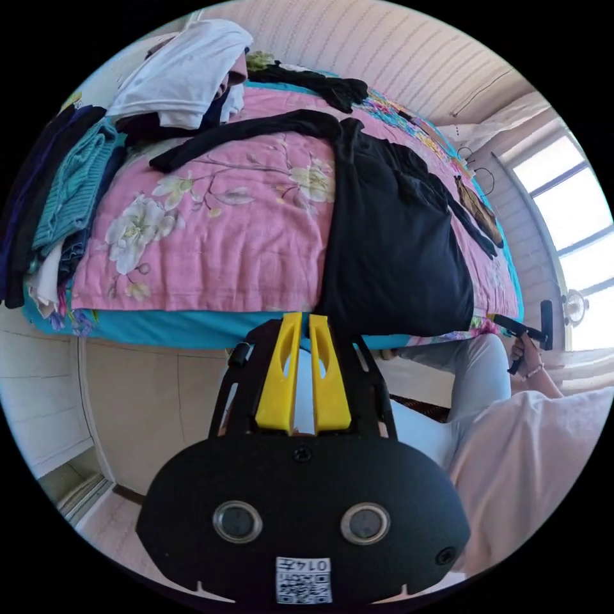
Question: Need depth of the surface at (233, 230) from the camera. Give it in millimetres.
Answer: 210 mm

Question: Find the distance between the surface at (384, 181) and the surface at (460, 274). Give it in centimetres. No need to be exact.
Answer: 29 cm

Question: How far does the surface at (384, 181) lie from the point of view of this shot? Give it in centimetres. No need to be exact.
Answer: 31 cm

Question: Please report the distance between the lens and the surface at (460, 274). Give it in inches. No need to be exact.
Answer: 14 in

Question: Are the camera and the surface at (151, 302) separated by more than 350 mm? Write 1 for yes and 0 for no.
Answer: 0

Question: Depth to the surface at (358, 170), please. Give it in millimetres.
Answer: 296 mm

